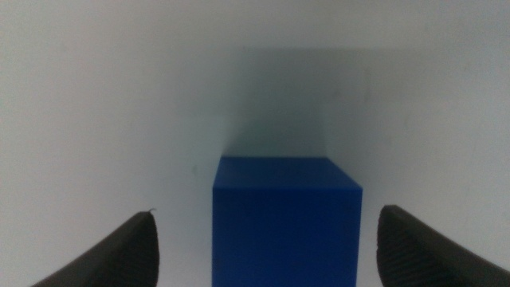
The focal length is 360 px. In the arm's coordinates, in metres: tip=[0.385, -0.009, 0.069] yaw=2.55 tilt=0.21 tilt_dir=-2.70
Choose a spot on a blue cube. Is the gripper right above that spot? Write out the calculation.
Blue cube: pixel (284, 227)
Going straight down, the gripper lands at: (265, 233)
Error right in the image ≈ 0.007 m
Error up in the image ≈ 0.002 m
Image right, in the arm's axes = (cos(yaw), sin(yaw)) = (cos(2.55), sin(2.55)) = (-0.830, 0.558)
Image up, in the arm's axes = (-sin(yaw), cos(yaw)) = (-0.558, -0.830)
Move = error right × image right + error up × image up = 0.007 × (-0.830, 0.558) + 0.002 × (-0.558, -0.830) = (-0.007, 0.002) m
New position = tip + move = (0.385, -0.009) + (-0.007, 0.002) = (0.378, -0.007) m
Length of the move = √((-0.007)² + 0.002²) = 0.007 m
Lined up (within 0.02 m)? 0.007 < 0.02, so yes
